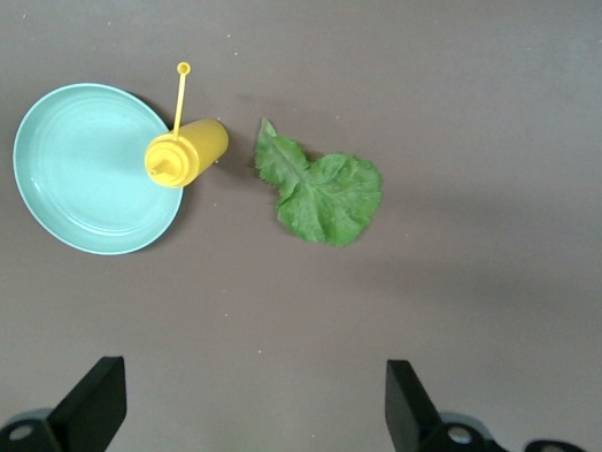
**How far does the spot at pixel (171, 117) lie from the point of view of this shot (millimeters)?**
Roughly 499 millimeters.

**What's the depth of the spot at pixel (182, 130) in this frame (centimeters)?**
Roughly 38.6 centimeters.

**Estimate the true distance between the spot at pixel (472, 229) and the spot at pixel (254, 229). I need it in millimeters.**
I'd say 259 millimeters.

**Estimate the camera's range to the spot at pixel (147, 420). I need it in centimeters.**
63.9 centimeters or so.

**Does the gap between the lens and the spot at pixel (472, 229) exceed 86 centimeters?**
no

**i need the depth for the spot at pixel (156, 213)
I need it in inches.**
Roughly 20.7 inches.

